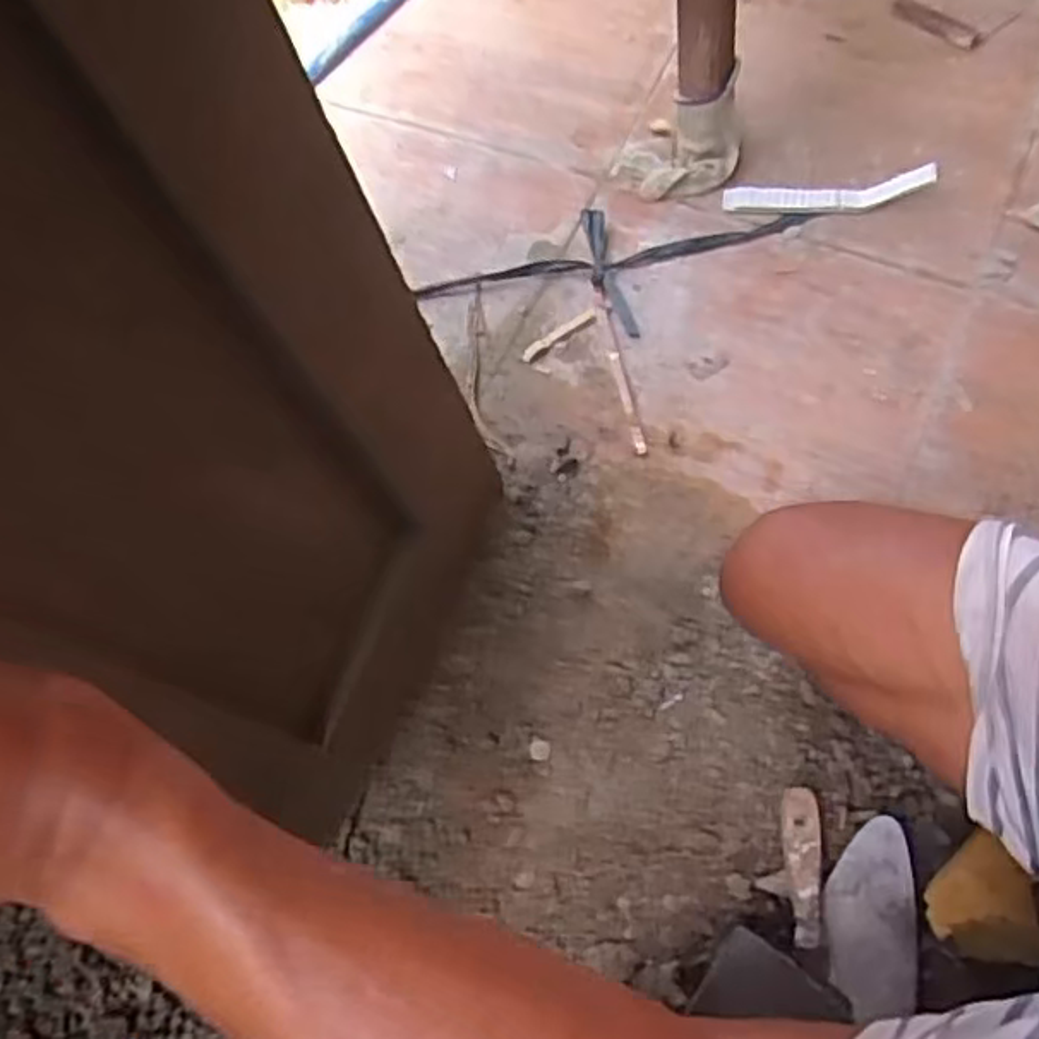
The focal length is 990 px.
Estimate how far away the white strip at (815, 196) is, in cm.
97.9
